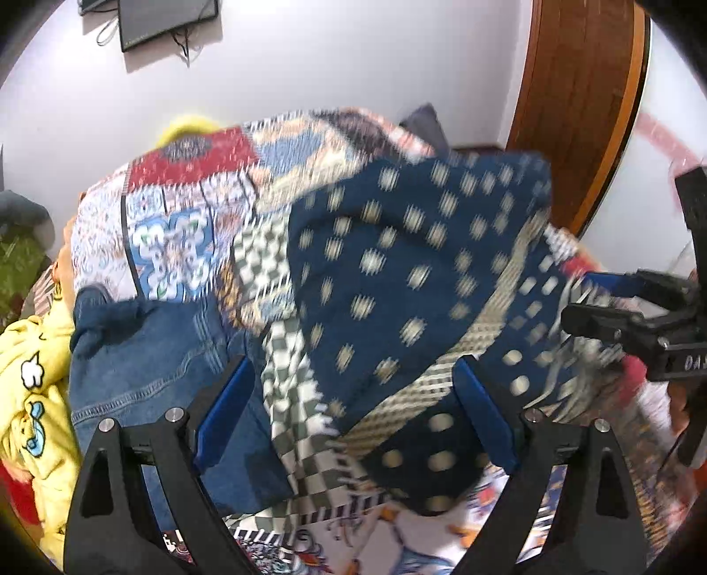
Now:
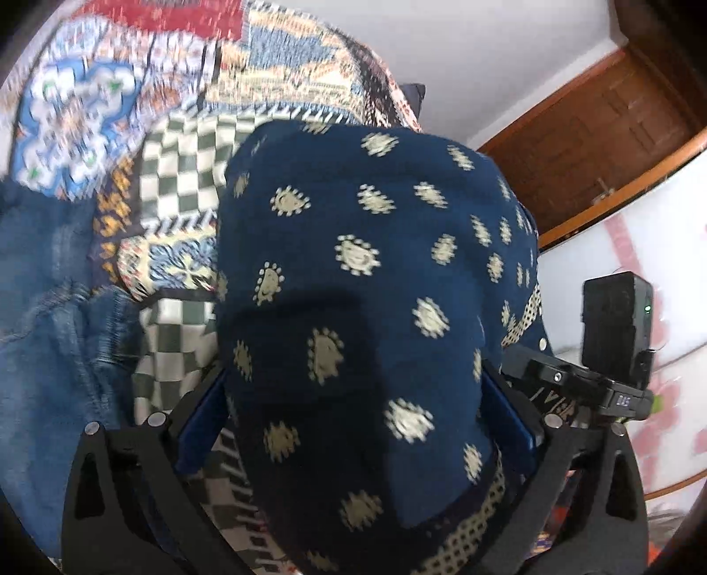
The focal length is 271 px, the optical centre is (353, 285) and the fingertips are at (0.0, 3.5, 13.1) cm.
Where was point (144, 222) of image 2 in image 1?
[251, 293]
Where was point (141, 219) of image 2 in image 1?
[248, 292]
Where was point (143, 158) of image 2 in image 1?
[235, 260]
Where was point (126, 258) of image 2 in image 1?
[245, 314]
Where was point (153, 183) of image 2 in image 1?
[248, 271]
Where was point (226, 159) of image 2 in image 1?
[285, 241]
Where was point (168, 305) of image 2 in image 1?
[275, 328]
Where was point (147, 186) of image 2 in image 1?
[244, 274]
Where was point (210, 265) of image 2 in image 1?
[294, 302]
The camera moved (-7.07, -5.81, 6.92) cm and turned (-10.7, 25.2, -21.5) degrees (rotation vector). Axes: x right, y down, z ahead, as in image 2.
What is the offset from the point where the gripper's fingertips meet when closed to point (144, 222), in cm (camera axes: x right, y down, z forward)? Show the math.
Same point in image 1: (251, 293)
Lens distortion: too large to triangulate
Depth by eye ≈ 12.8 cm
Right of the camera ≈ -13.0 cm
Down from the camera ≈ -3.9 cm
Offset = (right, down, depth) - fingertips = (-13.0, -3.9, 12.8) - (0.0, 3.5, 13.1) = (-13.0, -7.4, -0.3) cm
Would closing now pinch that exact spot? no
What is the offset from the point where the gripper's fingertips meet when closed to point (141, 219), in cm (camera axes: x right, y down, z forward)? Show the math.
Same point in image 1: (248, 292)
Lens distortion: too large to triangulate
Depth by eye ≈ 12.7 cm
Right of the camera ≈ -13.3 cm
Down from the camera ≈ -4.2 cm
Offset = (right, down, depth) - fingertips = (-13.3, -4.2, 12.7) - (0.0, 3.5, 13.1) = (-13.3, -7.7, -0.4) cm
Would closing now pinch that exact spot? no
